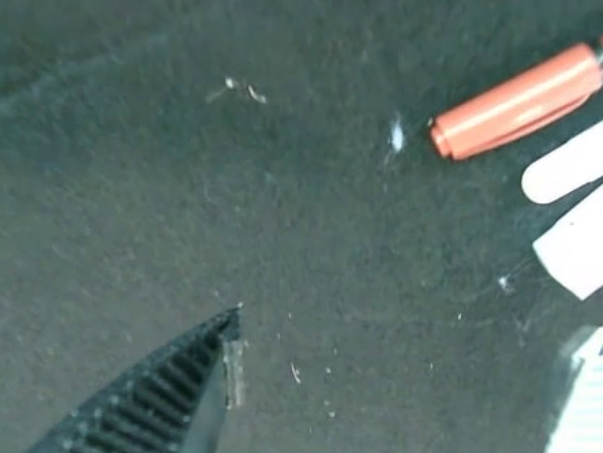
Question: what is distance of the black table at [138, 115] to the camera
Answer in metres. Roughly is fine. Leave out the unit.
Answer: 0.17

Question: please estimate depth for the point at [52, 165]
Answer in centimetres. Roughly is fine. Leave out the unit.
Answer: 17

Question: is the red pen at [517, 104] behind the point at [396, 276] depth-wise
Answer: No.

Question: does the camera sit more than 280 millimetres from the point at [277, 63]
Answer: No.

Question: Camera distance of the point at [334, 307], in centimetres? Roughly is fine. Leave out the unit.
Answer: 20

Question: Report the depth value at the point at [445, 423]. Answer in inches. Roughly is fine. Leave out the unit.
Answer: 9

